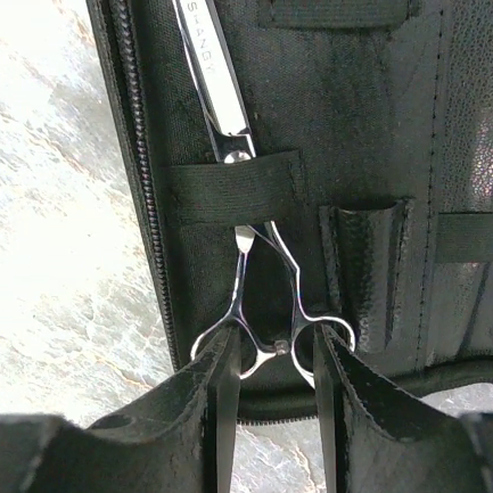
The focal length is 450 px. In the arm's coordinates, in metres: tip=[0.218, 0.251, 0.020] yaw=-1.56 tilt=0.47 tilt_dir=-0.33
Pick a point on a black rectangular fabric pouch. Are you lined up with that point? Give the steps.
Black rectangular fabric pouch: at (449, 171)
Going straight down, the gripper lands at: (277, 336)
Error right in the image ≈ 0.055 m
Error up in the image ≈ 0.052 m
Image right, in the arm's axes = (cos(yaw), sin(yaw)) = (cos(-1.56), sin(-1.56)) = (0.011, -1.000)
Image up, in the arm's axes = (-sin(yaw), cos(yaw)) = (1.000, 0.011)
Move = error right × image right + error up × image up = 0.055 × (0.011, -1.000) + 0.052 × (1.000, 0.011) = (0.053, -0.054) m
Target = tip + move = (0.218, 0.251) + (0.053, -0.054) = (0.271, 0.197) m
Distance to move = √(0.053² + (-0.054)²) = 0.076 m
Lined up (within 0.02 m)? 0.076 ≥ 0.02, so no
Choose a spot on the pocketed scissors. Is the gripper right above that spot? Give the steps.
Pocketed scissors: at (206, 50)
Going straight down, the gripper lands at: (277, 336)
Error right in the image ≈ -0.018 m
Error up in the image ≈ 0.086 m
Image right, in the arm's axes = (cos(yaw), sin(yaw)) = (cos(-1.56), sin(-1.56)) = (0.011, -1.000)
Image up, in the arm's axes = (-sin(yaw), cos(yaw)) = (1.000, 0.011)
Move = error right × image right + error up × image up = -0.018 × (0.011, -1.000) + 0.086 × (1.000, 0.011) = (0.086, 0.019) m
Target = tip + move = (0.218, 0.251) + (0.086, 0.019) = (0.304, 0.270) m
Distance to move = √(0.086² + 0.019²) = 0.088 m
Lined up (within 0.02 m)? 0.088 ≥ 0.02, so no
